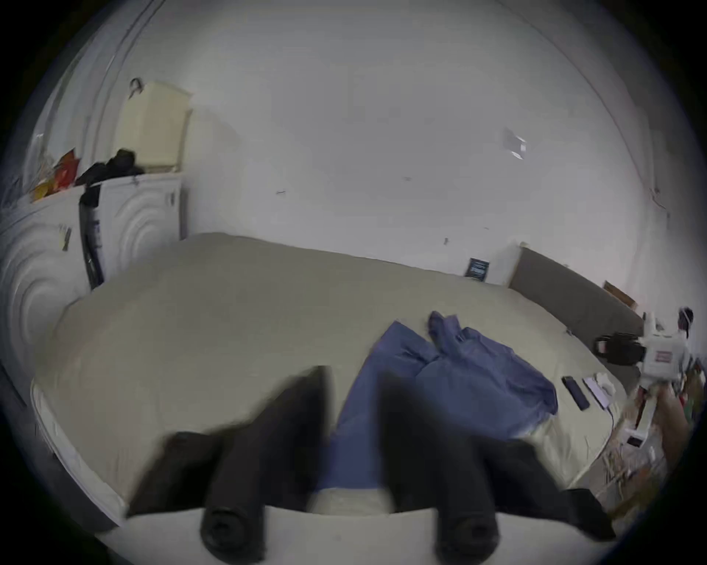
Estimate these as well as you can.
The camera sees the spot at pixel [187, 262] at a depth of 62.5 cm.
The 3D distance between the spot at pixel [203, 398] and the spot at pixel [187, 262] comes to 60.9 cm.
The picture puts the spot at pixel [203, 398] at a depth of 23.8 cm.
